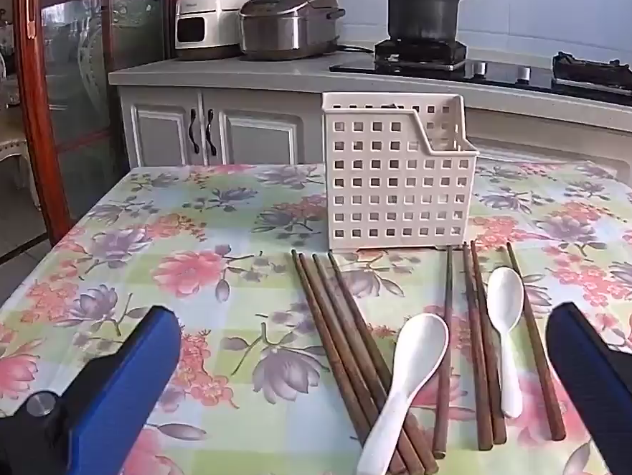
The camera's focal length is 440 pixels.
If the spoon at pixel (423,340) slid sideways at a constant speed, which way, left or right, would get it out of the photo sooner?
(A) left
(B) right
B
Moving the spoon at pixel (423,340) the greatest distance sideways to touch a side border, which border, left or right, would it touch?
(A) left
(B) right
A
